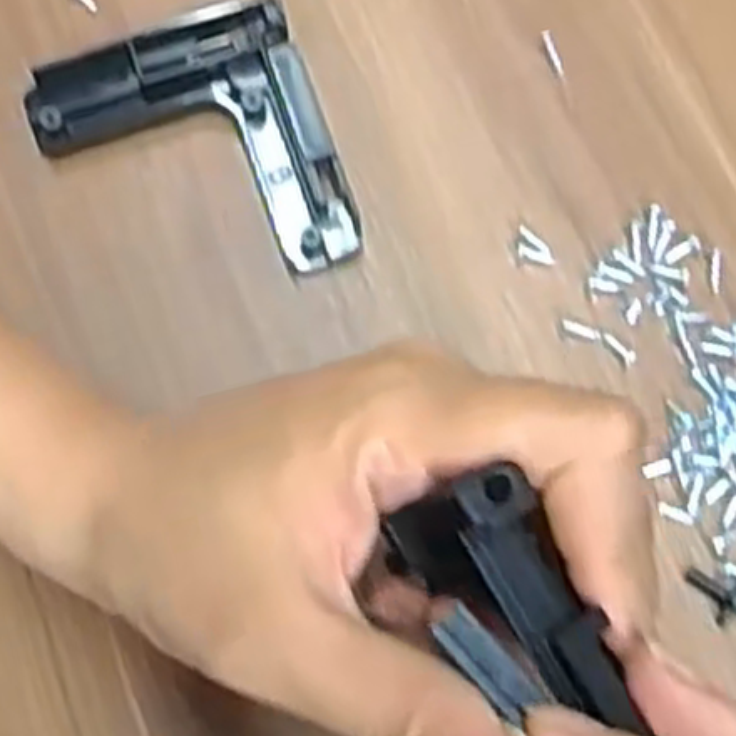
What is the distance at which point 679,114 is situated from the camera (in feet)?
1.079

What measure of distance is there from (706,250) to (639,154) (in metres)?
0.032

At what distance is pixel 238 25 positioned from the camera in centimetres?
32.6

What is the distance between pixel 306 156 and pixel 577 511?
15.8 cm

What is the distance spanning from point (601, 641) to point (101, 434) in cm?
10.2

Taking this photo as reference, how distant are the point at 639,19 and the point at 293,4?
0.321ft

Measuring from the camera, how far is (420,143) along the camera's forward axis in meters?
0.326

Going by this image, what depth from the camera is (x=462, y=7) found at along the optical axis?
1.105 ft

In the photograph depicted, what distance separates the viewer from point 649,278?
0.314m

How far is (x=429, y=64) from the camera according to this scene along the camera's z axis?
13.09 inches

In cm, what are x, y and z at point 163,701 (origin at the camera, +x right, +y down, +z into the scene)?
(-5.2, 8.5, 30.1)

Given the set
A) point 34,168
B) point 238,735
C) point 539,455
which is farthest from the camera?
point 34,168

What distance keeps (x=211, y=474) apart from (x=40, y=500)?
4.3 centimetres

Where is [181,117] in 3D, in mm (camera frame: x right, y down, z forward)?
(-52, -69, 330)

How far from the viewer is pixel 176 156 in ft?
1.072

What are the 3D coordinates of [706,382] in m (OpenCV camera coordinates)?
(0.087, 0.004, 0.306)

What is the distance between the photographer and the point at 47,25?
0.339 meters

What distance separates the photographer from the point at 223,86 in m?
0.325

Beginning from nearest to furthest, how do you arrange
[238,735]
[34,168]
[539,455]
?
[539,455] → [238,735] → [34,168]

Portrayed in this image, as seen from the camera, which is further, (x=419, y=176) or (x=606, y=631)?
(x=419, y=176)

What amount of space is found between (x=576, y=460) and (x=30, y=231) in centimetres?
19.4

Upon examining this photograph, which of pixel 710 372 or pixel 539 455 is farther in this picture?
pixel 710 372

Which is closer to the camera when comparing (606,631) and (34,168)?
(606,631)
